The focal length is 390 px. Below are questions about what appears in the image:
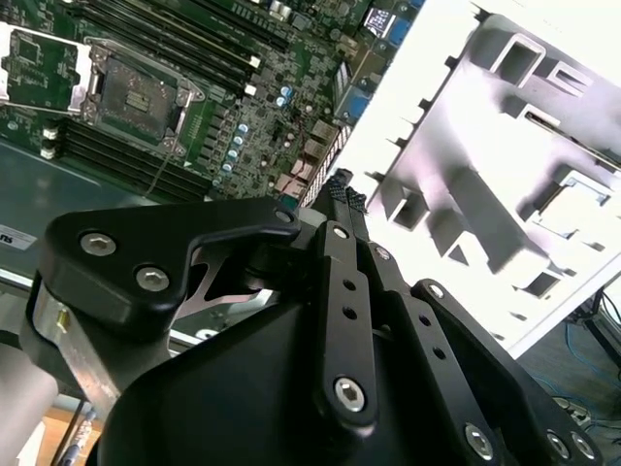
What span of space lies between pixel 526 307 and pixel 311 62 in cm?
38.3

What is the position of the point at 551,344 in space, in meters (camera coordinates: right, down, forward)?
(1.048, 0.488, 1.644)

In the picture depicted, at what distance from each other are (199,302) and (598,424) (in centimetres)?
256.8

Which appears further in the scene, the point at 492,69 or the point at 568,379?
the point at 568,379

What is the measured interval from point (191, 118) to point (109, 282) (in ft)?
0.980

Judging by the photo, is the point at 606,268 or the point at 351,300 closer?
the point at 351,300

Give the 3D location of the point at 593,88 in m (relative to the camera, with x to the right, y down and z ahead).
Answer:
(0.244, -0.122, 0.326)

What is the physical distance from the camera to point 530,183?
373mm

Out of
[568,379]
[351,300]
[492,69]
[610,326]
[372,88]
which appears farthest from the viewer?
[568,379]

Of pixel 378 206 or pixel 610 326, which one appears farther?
pixel 610 326

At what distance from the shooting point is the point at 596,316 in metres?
1.132

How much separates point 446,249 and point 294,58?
0.225 metres

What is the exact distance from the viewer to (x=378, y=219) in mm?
406

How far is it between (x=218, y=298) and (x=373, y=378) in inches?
2.01

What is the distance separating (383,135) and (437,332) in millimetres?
296

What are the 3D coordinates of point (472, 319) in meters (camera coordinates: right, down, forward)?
(0.046, 0.025, 0.108)

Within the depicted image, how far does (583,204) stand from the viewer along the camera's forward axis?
1.202ft

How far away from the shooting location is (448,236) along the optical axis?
0.380m

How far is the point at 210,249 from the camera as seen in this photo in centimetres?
9.2

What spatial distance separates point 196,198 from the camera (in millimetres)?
378

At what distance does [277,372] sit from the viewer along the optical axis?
0.070 meters

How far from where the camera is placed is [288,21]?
0.294 meters

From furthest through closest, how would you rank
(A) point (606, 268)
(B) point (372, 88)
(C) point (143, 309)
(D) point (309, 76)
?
1. (A) point (606, 268)
2. (D) point (309, 76)
3. (B) point (372, 88)
4. (C) point (143, 309)
